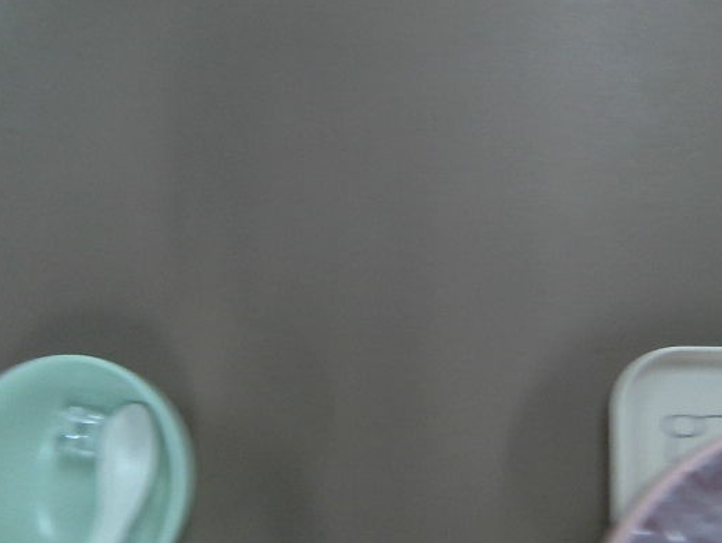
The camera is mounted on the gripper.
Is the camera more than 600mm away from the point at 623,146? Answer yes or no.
no
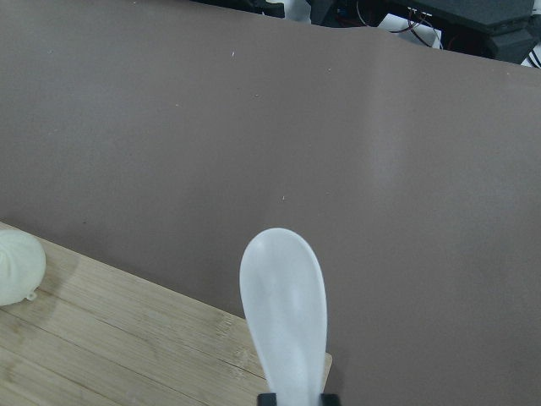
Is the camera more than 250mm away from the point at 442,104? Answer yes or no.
yes
